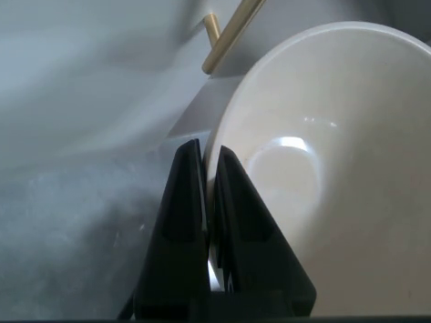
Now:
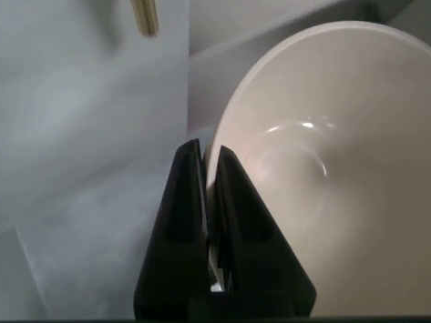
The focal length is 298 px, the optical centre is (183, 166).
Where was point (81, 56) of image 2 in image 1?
[142, 67]
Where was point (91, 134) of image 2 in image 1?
[101, 121]
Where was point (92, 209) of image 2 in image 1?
[50, 188]
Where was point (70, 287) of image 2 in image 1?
[11, 260]
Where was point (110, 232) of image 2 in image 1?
[64, 213]
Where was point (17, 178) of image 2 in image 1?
[17, 145]
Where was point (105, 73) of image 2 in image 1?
[146, 80]
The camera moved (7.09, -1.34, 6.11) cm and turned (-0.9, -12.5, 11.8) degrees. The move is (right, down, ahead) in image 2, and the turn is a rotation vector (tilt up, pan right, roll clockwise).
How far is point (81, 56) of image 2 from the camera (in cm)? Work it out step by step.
Match in image 1: (142, 67)
Lens distortion: small
Corrected for the turn = (142, 67) rotated by (0.9, 12.5, -11.8) degrees = (187, 67)
Shift in x = 187 - 81 = 106 px
Pixels from centre = 187 - 183 = 4 px
Depth = (focal length × move right - pixels from centre × move ahead) / shift = (298 × 7.09 - 4 × 6.11) / 106 = (2112.82 - 24.44) / 106 = 2088.38 / 106 = 19.7 cm
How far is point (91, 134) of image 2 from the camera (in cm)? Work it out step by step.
Match in image 1: (101, 121)
Lens distortion: small
Corrected for the turn = (101, 121) rotated by (0.9, 12.5, -11.8) degrees = (160, 129)
Shift in x = 160 - 91 = 69 px
Pixels from centre = 160 - 183 = -23 px
Depth = (focal length × move right - pixels from centre × move ahead) / shift = (298 × 7.09 - (-23) × 6.11) / 69 = (2112.82 - (-140.53)) / 69 = 2253.35 / 69 = 32.7 cm
